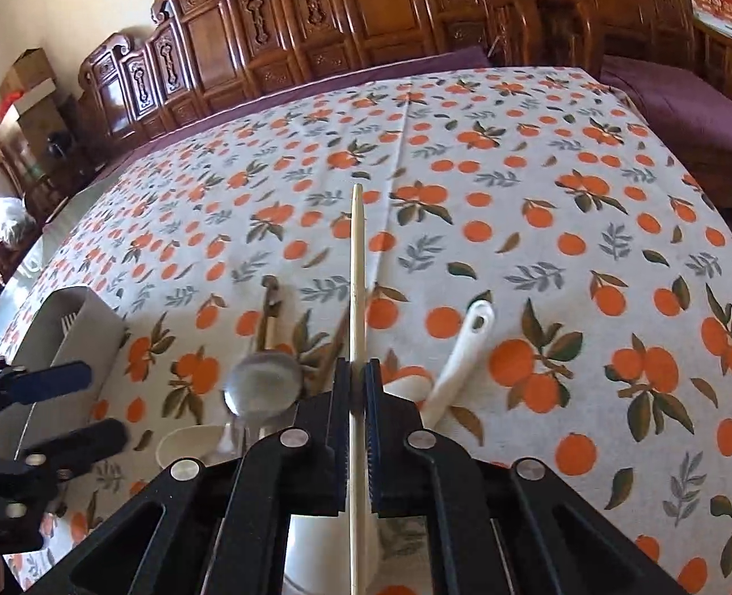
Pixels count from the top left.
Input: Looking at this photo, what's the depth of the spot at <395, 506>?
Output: 6.7 centimetres.
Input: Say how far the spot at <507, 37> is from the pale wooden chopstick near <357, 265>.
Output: 83.7 centimetres.
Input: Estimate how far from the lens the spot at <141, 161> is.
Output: 66.5 centimetres.
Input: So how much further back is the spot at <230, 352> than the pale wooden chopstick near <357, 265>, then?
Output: 6.3 centimetres.
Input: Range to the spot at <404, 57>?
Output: 95.5 centimetres.
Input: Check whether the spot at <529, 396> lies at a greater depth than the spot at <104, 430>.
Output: Yes.
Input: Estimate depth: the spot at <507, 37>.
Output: 61.8 centimetres.
